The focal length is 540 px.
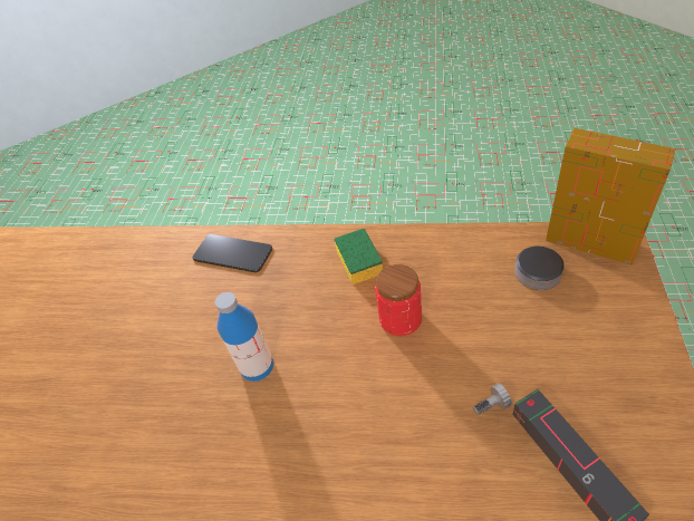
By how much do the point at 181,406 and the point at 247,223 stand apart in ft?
5.319

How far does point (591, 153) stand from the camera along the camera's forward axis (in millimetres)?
861

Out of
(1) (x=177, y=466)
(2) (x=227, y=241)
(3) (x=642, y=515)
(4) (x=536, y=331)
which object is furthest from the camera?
(2) (x=227, y=241)

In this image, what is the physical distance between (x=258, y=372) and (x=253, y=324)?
0.355 feet

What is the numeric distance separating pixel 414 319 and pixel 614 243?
402 mm

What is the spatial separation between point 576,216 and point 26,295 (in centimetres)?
108.1

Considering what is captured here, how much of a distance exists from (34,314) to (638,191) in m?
1.129

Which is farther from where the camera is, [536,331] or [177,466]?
[536,331]

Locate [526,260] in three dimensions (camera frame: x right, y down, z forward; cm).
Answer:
(33.0, 0.0, 97.6)

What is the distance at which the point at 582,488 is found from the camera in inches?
28.04

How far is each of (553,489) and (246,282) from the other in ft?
2.130

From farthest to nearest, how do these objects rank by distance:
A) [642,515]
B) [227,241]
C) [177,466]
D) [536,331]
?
[227,241]
[536,331]
[177,466]
[642,515]

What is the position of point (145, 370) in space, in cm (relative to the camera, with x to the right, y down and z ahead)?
(-34.7, 19.1, 97.0)

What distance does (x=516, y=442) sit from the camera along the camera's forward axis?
0.795 m

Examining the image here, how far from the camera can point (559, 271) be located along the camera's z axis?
37.39 inches

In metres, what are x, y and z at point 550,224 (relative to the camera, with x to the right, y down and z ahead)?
(0.390, -0.068, 1.012)

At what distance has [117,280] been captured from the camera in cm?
112.4

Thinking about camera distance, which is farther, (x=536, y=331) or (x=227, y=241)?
(x=227, y=241)

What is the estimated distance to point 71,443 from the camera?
0.897 m

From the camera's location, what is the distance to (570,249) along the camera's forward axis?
1025 millimetres

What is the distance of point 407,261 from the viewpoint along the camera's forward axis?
3.470ft

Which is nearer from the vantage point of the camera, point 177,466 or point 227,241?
point 177,466

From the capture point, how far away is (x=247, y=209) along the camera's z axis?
2.539m
